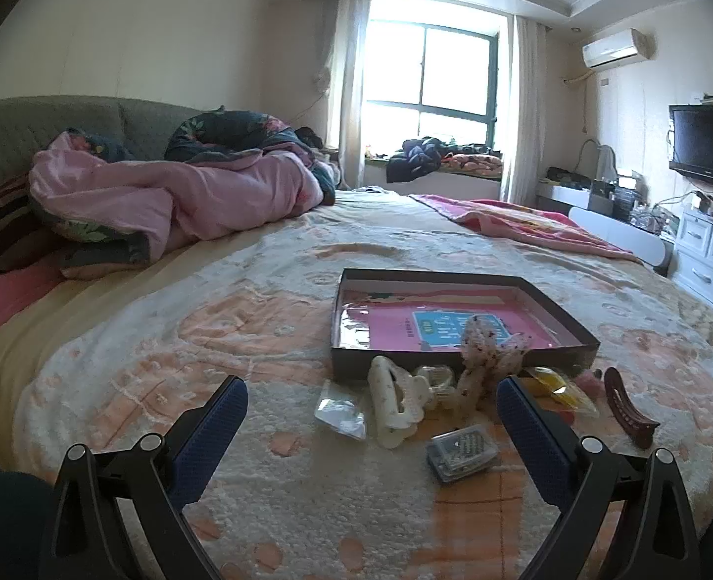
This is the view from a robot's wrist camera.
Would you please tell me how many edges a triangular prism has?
Nine edges
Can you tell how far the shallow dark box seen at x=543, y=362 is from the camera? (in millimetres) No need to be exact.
260mm.
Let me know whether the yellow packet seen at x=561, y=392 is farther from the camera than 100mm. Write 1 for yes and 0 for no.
1
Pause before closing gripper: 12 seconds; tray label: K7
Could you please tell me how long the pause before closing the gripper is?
The pause before closing the gripper is 12 seconds.
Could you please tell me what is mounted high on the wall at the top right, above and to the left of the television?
It is a white air conditioner.
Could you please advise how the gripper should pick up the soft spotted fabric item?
Pinch a fold gently, then lift slowly.
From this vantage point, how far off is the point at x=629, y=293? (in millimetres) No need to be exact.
498mm.
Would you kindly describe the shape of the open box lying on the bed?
It is a shallow rectangle with low sides.
